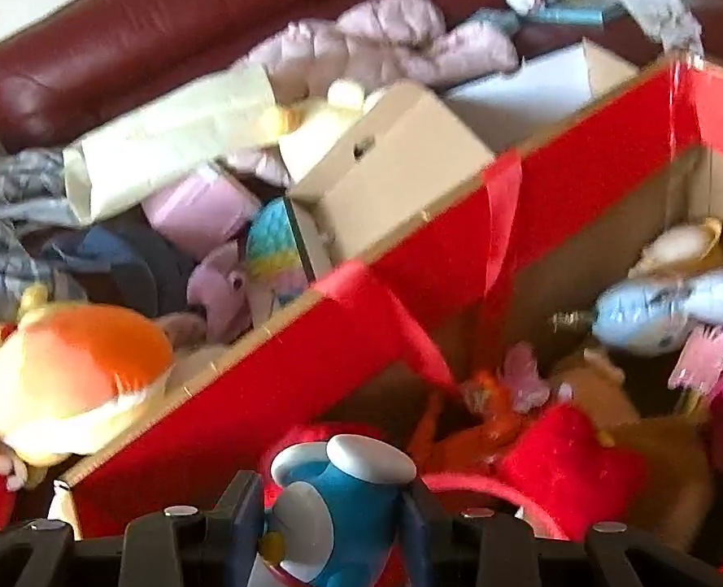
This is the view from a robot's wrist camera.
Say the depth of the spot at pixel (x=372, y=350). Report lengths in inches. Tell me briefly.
13.7 in or so.
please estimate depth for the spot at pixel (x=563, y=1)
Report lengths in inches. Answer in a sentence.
I'd estimate 46.7 in.
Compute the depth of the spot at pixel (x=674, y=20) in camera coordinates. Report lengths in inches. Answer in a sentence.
I'd estimate 38.8 in.
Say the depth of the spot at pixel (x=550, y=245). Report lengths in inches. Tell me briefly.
About 14.7 in from the camera.
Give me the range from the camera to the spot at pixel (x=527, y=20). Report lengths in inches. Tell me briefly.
47.0 in from the camera.
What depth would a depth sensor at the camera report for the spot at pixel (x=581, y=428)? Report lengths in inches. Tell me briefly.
Estimated at 10.5 in.
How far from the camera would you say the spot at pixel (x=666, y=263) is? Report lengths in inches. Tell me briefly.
Looks like 16.5 in.
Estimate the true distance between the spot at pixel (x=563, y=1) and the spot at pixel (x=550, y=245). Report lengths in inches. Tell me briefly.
Roughly 42.2 in in a straight line.
